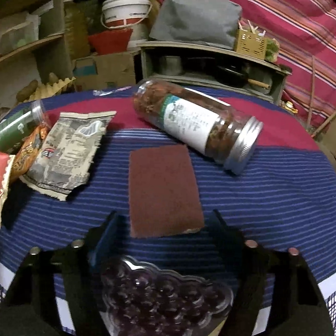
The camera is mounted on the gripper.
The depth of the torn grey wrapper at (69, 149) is 152 millimetres.
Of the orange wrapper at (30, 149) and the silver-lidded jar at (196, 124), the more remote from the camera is the orange wrapper.
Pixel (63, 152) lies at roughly 150 millimetres from the camera.
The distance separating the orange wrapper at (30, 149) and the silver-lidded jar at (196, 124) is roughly 222 millimetres.
